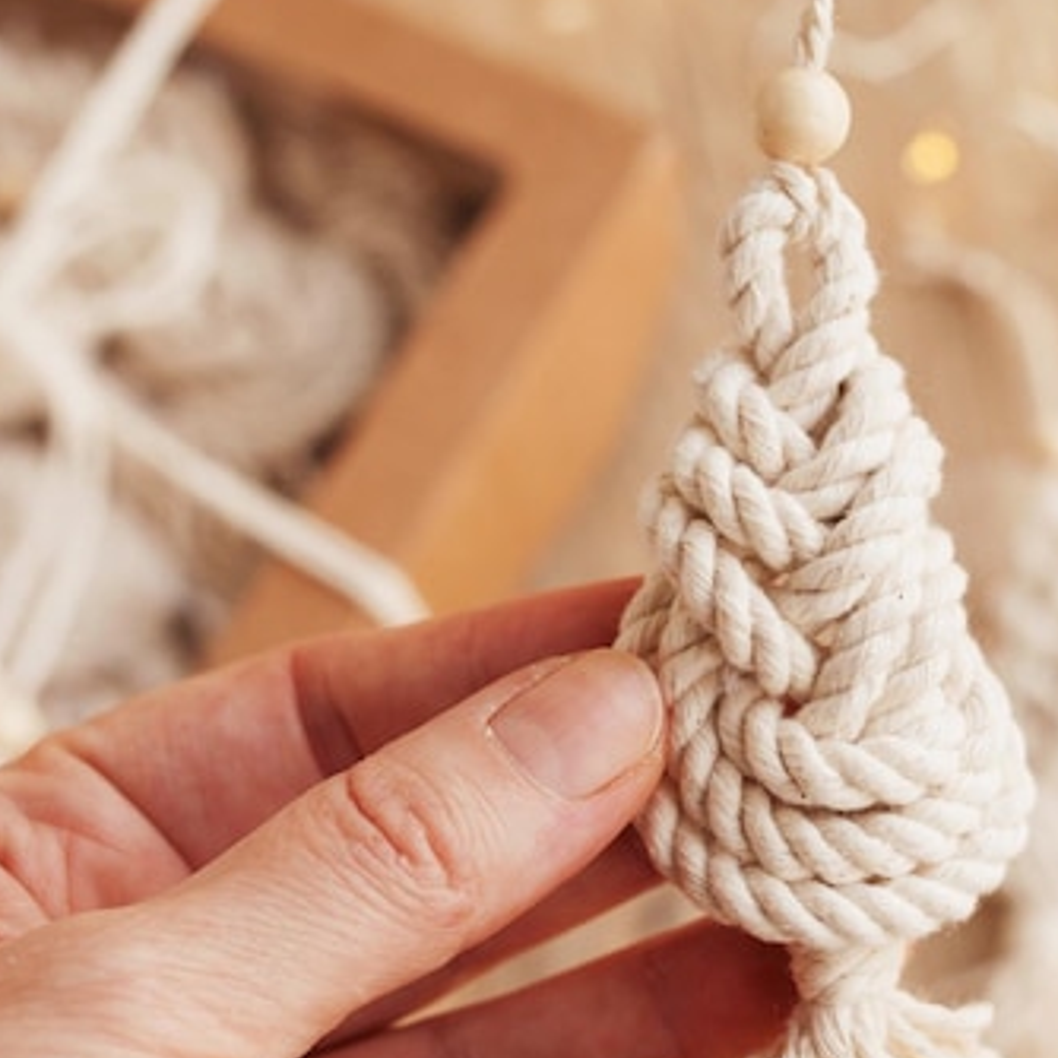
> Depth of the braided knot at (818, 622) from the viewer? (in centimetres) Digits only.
32.7
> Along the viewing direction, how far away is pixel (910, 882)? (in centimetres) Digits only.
33.1
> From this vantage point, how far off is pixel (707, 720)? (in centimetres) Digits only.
33.5
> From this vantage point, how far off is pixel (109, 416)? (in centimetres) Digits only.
48.4
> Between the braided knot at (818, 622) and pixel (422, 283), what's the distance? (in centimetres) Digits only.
17.7
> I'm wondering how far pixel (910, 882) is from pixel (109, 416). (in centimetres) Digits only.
19.7
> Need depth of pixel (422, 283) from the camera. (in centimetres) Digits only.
48.9
